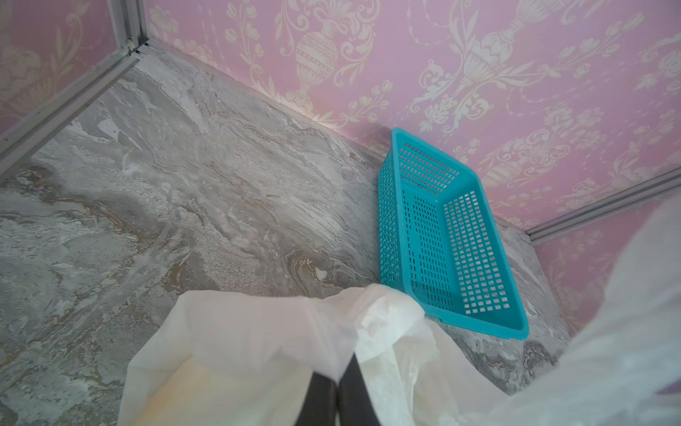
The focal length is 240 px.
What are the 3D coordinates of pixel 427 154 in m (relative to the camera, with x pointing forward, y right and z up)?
(0.543, 0.204, 0.115)

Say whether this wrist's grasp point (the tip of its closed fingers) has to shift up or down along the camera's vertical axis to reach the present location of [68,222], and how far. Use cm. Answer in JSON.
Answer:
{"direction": "up", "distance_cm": 3.7}

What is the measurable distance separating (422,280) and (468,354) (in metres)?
0.144

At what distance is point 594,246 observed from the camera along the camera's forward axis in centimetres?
69.7

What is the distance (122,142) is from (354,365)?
423mm

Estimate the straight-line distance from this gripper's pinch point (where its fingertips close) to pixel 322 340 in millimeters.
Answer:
17

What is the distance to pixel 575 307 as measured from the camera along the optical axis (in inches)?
27.35

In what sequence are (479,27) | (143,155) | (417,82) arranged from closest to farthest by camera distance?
1. (143,155)
2. (479,27)
3. (417,82)

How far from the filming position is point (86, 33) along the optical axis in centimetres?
38.1

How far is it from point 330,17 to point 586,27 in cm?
42.7

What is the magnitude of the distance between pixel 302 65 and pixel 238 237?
348 millimetres

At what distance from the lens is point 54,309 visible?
9.15 inches

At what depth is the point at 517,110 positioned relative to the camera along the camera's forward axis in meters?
0.513

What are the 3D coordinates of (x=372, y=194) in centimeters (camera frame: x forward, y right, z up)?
(53.3, 7.8, 3.0)

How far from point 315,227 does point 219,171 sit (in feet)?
0.581

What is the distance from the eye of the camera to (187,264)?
30.2cm

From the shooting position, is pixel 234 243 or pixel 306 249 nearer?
pixel 234 243

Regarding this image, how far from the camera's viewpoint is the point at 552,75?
17.92 inches

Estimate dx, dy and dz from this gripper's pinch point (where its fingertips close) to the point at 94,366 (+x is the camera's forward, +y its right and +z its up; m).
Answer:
(0.133, -0.231, -0.090)

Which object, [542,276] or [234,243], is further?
[542,276]

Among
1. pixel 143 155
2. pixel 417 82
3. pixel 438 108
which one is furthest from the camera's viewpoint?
pixel 438 108

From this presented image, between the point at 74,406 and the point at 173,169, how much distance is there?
10.18 inches

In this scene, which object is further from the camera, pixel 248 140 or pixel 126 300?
pixel 248 140

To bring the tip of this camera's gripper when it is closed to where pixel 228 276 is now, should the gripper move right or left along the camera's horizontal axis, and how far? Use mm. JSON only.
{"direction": "left", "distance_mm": 145}

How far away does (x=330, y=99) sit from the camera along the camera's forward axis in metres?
0.536

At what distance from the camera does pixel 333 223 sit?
442mm

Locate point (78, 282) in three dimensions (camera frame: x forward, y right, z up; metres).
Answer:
(0.249, -0.271, -0.072)
